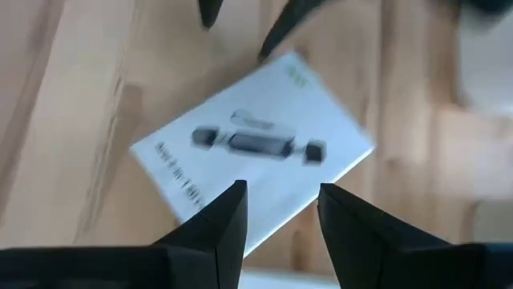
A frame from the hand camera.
Find: distance between gripper tips and the box near (271,135). I need it in meters. Roughly is fine. Reply in plain English. Answer: The box near (271,135) is 0.05 m away.
